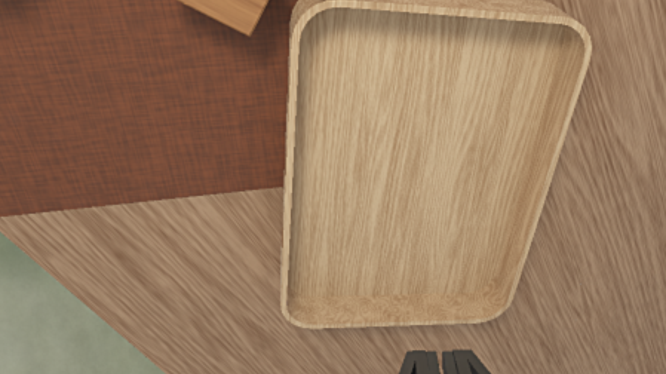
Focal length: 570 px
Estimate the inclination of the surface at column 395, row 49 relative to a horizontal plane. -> 0°
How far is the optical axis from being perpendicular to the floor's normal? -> 56°
